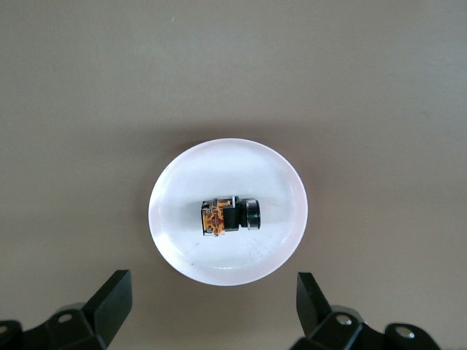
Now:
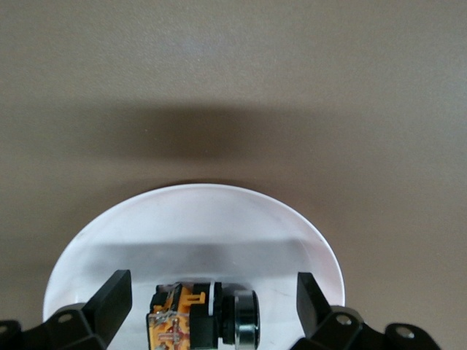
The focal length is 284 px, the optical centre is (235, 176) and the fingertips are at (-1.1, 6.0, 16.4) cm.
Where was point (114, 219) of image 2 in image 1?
[180, 162]
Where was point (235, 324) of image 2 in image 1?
[247, 216]
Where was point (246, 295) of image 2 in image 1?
[253, 202]
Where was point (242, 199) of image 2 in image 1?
[247, 148]
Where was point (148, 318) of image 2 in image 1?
[202, 211]
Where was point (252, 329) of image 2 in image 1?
[256, 216]
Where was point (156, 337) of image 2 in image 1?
[206, 222]
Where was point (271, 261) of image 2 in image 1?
[265, 184]
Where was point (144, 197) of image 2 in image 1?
[197, 147]
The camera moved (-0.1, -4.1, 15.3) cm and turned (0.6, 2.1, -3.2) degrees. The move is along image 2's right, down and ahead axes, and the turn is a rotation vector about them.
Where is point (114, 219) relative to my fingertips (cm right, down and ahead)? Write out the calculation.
In image 1: (180, 162)
Lens distortion: small
Without the rotation = (180, 162) rotated by (-0.6, -2.1, 3.2) degrees = (170, 162)
Shift in y = 162 - 219 = -57 px
Pixels from centre = 162 - 176 = -14 px
Depth = (focal length · move down - pixels from centre · move ahead) / shift = (284 · (-4.1) - (-14) · 15.3) / (-57) = (-1164.4 - (-214.2)) / (-57) = -950.2 / (-57) = 16.7 cm
Right of the camera = (x - centre x) · depth / focal length = (114 - 235) · 16.7 / 284 = -7.1 cm
Down from the camera = (y - centre y) · depth / focal length = (219 - 176) · 16.7 / 284 = 2.5 cm
From the fingertips = (right, down, depth) - fingertips = (-7.1, 2.5, 16.7) - (-1.1, 6.0, 16.4) = (-6.0, -3.5, 0.3) cm
Between the fingers? no
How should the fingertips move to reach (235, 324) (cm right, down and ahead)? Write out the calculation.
In image 1: (247, 216)
Lens distortion: small
Without the rotation = (247, 216) rotated by (-0.6, -2.1, 3.2) degrees = (234, 219)
Shift in y = 219 - 324 = -105 px
Pixels from centre = 219 - 176 = 43 px
Depth = (focal length · move down - pixels from centre · move ahead) / shift = (284 · (-4.1) - 43 · 15.3) / (-105) = (-1164.4 - 657.9) / (-105) = -1822.3 / (-105) = 17.4 cm
Right of the camera ≈ 0.0 cm
Down from the camera ≈ 9.3 cm
From the fingertips = (right, down, depth) - fingertips = (0.0, 9.3, 17.4) - (-1.1, 6.0, 16.4) = (1.1, 3.3, 1.0) cm
Between the fingers? no
